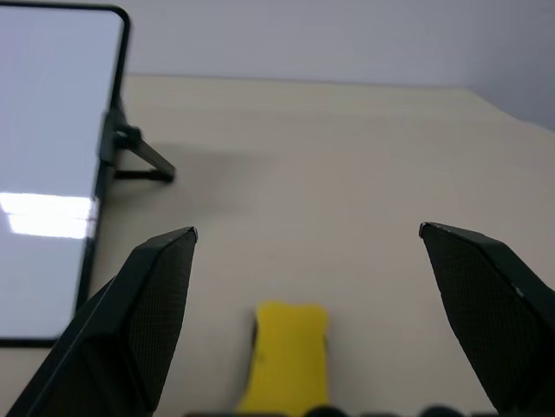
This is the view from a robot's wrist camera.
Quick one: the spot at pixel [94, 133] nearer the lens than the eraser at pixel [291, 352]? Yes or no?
no
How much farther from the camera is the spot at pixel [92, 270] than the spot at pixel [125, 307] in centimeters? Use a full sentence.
The spot at pixel [92, 270] is farther from the camera than the spot at pixel [125, 307] by 15.7 centimetres.
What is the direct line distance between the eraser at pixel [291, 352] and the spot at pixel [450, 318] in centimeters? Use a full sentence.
Measured in 3D, the distance from the eraser at pixel [291, 352] to the spot at pixel [450, 318] is 10.3 centimetres.
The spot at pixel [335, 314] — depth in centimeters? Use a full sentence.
Measured from the camera, the spot at pixel [335, 314] is 20.2 centimetres away.
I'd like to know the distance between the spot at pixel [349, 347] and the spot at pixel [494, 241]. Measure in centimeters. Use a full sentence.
From the spot at pixel [349, 347] to the spot at pixel [494, 241] it is 12.8 centimetres.
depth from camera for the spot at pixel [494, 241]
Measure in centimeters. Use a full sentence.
Relative to the camera, the spot at pixel [494, 241] sits at a depth of 7.8 centimetres.
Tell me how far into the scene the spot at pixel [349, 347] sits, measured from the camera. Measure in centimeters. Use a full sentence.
In this image, the depth of the spot at pixel [349, 347] is roughly 18.6 centimetres.
